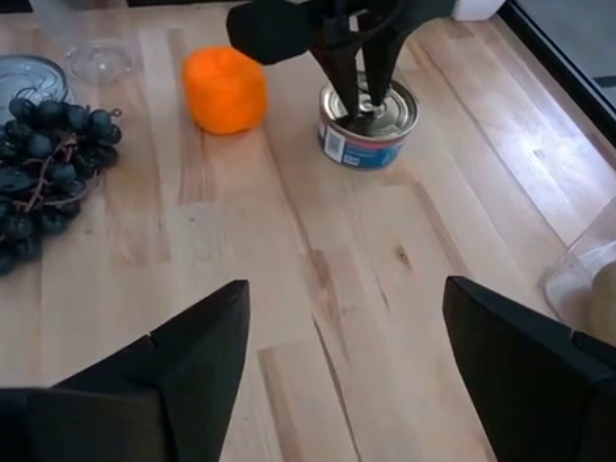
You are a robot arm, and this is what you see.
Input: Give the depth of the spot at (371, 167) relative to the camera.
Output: 14.8 inches
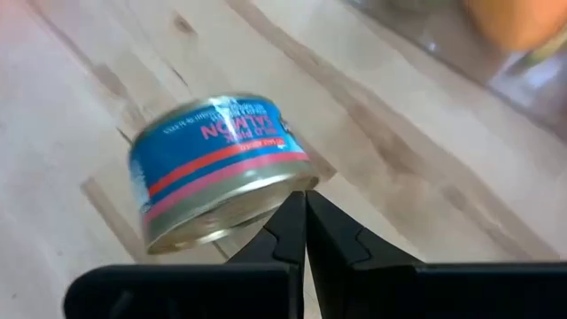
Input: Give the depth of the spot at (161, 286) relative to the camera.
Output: 1.3 inches
